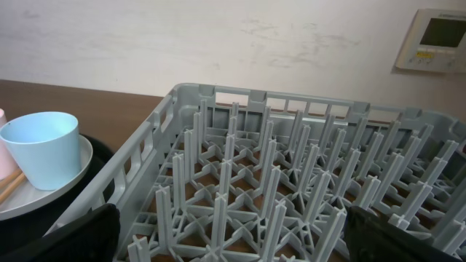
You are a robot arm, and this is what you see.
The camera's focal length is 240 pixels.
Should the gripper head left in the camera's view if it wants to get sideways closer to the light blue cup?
Yes
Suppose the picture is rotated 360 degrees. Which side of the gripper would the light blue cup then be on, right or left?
Left
